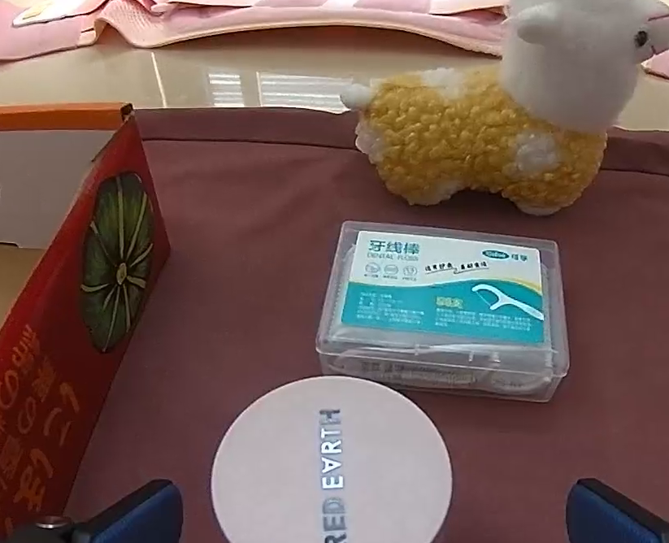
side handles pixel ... not in view
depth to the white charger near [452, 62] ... not in this picture
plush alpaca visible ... 1
